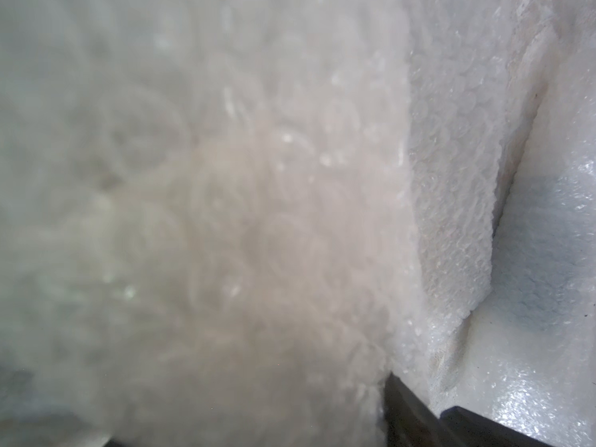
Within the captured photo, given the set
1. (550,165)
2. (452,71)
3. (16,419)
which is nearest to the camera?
(16,419)

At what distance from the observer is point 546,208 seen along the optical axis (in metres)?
0.207

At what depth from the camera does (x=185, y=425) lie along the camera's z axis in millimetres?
70

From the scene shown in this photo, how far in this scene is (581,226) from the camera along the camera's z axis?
0.201m

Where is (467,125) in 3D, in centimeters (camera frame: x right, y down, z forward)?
(9.1, -4.9, 14.9)

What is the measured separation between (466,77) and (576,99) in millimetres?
142

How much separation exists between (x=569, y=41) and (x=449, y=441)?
29.2 centimetres

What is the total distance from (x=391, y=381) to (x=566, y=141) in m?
0.226

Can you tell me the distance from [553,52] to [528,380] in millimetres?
242

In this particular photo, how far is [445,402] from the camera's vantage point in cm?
24.9

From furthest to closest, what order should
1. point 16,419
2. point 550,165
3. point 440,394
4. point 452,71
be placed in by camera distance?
point 440,394 > point 550,165 > point 452,71 > point 16,419

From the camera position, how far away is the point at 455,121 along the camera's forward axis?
5.48 inches

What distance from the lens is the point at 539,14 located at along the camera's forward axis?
18.0 centimetres

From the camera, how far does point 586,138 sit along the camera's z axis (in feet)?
0.656

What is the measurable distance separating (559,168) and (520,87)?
0.065 m

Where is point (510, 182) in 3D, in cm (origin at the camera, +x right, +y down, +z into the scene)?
(16.7, -3.0, 21.8)

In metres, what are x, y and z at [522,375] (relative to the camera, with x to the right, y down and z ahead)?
(0.189, 0.120, 0.232)

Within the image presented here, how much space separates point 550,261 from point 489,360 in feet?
0.310

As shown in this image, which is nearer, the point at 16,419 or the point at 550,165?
the point at 16,419

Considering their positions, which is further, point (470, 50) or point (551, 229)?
point (551, 229)

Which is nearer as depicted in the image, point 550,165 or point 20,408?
point 20,408

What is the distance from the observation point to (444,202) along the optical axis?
153mm

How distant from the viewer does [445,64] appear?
0.122 m
